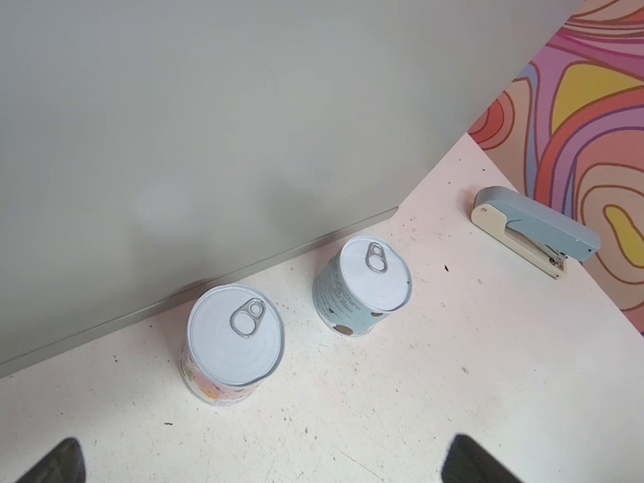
Prompt: Give me the range from the camera to the pink can seen at column 233, row 341. I need it in centimeters. Digits only.
Response: 26.7

Prompt: Length of the straight line joining the pink can seen at column 233, row 341 and the point at column 48, row 69 in centimeters? Digits only.
Response: 20.2

Prompt: Tell me how far into the scene the point at column 48, row 69 sits, measured from the camera. I need it in centimeters. Digits only.
Response: 10.6

Prompt: How far off is the point at column 614, row 154 from whoever took this picture in centimeters? Digits only.
Response: 61.4

